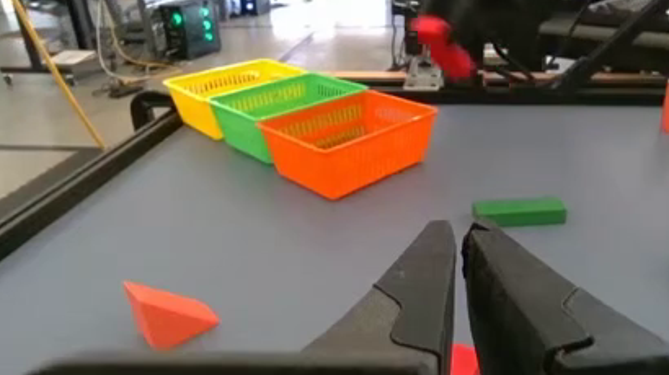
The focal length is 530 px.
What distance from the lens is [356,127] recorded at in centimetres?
59.8

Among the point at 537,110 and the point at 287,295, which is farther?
the point at 537,110

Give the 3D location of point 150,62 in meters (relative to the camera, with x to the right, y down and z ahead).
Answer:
(-1.371, -0.952, 4.183)

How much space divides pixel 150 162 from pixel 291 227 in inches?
9.04

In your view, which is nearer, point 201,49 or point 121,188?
point 121,188

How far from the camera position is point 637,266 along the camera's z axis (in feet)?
1.165

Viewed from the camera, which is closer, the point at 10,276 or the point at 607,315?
the point at 607,315

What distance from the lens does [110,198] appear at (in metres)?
0.531

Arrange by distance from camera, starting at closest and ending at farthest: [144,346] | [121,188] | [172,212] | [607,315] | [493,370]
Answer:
[607,315], [493,370], [144,346], [172,212], [121,188]

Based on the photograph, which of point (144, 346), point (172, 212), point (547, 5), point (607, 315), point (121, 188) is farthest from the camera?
point (547, 5)

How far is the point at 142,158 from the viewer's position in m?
0.611

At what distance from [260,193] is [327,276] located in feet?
0.505

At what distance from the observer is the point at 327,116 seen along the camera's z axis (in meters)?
0.570

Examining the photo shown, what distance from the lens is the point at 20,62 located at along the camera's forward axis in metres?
4.694

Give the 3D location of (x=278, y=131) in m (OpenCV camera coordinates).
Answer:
(-0.054, -0.056, 0.536)

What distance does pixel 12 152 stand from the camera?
120.85 inches

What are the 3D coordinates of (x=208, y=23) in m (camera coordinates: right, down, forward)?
(-0.954, -1.263, 4.164)

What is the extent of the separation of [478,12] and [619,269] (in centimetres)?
24.2

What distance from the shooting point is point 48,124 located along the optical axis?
11.174 feet

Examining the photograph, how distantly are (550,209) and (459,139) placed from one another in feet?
0.648

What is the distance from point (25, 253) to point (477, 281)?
0.455 metres

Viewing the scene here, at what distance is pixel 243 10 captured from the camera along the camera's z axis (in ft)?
14.680

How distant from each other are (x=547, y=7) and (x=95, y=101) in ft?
11.279
